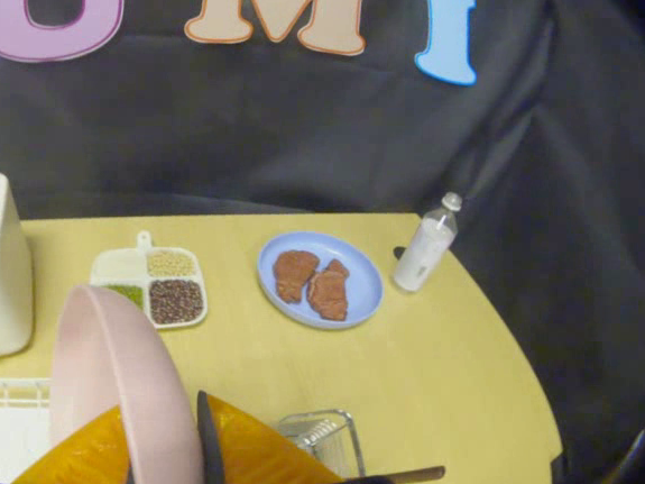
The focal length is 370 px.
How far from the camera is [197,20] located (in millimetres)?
527

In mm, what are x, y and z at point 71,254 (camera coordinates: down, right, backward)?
(20, -380, -466)

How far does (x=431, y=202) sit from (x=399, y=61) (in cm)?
43.8

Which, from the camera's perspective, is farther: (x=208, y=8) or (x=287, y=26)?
(x=287, y=26)

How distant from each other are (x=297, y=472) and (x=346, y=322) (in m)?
0.436

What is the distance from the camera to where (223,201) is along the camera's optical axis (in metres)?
0.821

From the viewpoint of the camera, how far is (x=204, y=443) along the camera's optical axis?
0.090 metres

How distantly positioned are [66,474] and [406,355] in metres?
0.518

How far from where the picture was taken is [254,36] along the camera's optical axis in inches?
23.52

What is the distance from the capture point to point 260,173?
0.804 meters

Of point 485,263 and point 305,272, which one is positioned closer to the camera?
point 305,272

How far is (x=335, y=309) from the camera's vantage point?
1.771ft

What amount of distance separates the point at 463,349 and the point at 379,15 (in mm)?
758

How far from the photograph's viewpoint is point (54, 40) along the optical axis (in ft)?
1.356

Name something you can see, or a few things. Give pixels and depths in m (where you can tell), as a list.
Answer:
- bottle (425, 246): 0.597 m
- pink plate (116, 389)
- table (463, 377): 0.517 m
- blue plate (320, 281): 0.581 m
- brown handle (418, 475)
- small wire basket (324, 439)

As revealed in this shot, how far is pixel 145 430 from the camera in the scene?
7.5 cm

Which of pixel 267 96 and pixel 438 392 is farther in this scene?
pixel 267 96

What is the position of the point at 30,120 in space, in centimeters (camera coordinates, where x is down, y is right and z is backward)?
(-27.9, -51.1, -48.8)
